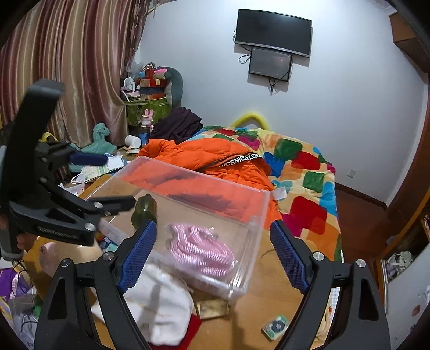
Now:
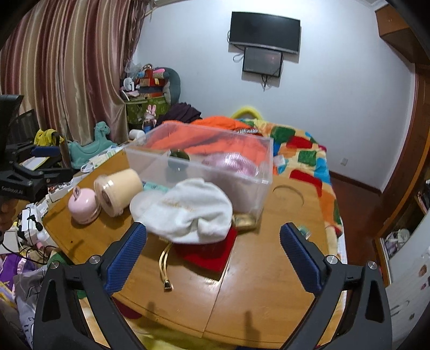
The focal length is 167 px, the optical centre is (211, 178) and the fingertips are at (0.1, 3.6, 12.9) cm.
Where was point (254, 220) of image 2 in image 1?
[224, 309]
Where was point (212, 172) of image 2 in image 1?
[171, 266]
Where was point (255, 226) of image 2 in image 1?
[226, 314]
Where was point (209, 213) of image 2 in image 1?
[161, 321]
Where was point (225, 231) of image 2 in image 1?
[178, 340]
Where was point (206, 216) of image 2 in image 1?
[158, 322]
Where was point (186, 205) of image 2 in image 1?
[139, 302]
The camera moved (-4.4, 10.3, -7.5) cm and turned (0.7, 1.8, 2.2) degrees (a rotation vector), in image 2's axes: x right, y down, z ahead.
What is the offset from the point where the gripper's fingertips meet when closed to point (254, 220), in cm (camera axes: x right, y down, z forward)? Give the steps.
Same point in image 1: (224, 309)
Lens distortion: too large to triangulate
Depth by eye: about 23.6 cm
Right of the camera: about 6.3 cm
Down from the camera: about 6.1 cm
From the fingertips = (right, down, depth) - fingertips = (6.3, 6.1, 23.6) - (0.1, 3.6, 12.9) = (6.2, 2.5, 10.7) cm
If I closed now, would that point be between the fingertips? no
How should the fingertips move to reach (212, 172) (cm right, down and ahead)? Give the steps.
Same point in image 1: (171, 266)
Lens distortion: too large to triangulate
Depth by eye: about 22.5 cm
Right of the camera = (x - centre x) * depth / focal length = (212 - 211) * 22.5 / 167 = 0.1 cm
Down from the camera = (y - centre y) * depth / focal length = (172 - 178) * 22.5 / 167 = -0.8 cm
From the fingertips = (right, down, depth) - fingertips = (0.1, -0.8, 22.5) - (0.1, 3.6, 12.9) = (0.0, -4.4, 9.6) cm
If I closed now, would that point be between the fingertips? no
